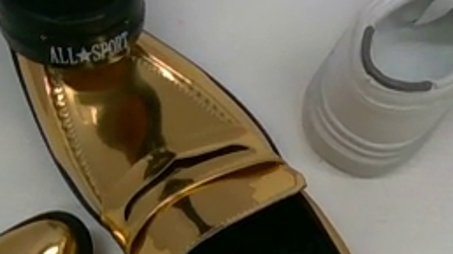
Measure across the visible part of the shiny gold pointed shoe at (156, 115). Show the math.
True size ≈ 8.6 cm
Edges: (64, 174), (213, 79)
Size in the image = √((213 − 64)² + (174 − 79)²) = 177 px
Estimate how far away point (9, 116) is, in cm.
36.5
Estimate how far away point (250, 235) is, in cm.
31.8
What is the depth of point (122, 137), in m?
0.32
